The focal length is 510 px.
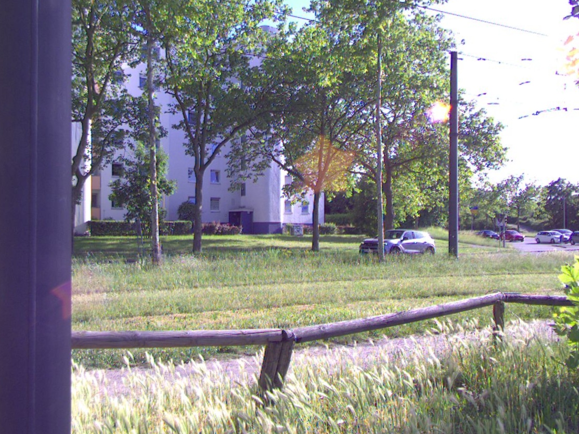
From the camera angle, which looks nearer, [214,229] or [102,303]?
[102,303]

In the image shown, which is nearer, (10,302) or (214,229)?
(10,302)

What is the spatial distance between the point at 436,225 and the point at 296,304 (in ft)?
196

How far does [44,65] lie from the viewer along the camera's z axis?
1766mm

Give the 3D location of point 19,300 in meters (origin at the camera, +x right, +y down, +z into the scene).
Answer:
(-4.47, 1.33, 8.03)

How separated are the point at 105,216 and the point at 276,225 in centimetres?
1859

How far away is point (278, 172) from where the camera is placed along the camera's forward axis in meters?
52.8

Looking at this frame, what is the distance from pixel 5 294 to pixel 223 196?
44680 millimetres

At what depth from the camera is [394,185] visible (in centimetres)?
4284

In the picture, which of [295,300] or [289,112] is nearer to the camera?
[295,300]

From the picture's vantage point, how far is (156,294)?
864cm

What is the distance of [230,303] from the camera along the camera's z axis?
28.1 feet

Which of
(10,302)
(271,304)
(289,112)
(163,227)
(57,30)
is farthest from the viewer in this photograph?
(163,227)

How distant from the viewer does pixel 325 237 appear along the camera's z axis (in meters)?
44.5

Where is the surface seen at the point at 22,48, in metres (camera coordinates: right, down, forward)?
(-0.95, -0.58, 1.73)

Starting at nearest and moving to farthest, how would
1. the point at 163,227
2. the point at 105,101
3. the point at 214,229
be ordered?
the point at 105,101, the point at 163,227, the point at 214,229

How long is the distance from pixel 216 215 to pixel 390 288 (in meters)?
43.1

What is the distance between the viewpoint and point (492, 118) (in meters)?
33.8

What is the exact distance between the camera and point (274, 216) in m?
52.4

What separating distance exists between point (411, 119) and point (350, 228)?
28884 millimetres

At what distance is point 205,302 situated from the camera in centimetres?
838

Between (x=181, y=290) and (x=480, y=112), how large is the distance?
28990 millimetres

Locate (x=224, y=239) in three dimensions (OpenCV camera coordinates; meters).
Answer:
(-4.58, 1.52, 35.54)
